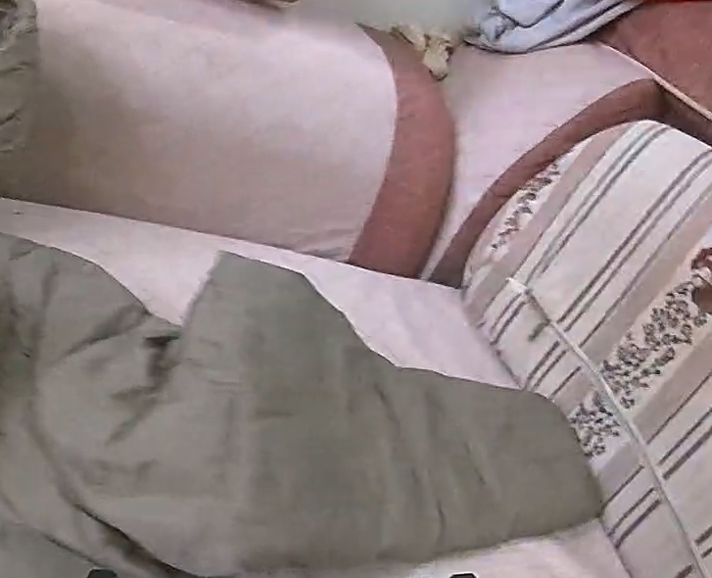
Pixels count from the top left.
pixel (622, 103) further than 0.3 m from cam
Yes
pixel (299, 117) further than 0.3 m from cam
Yes
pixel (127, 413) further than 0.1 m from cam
Yes
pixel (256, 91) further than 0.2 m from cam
Yes
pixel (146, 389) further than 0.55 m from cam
No
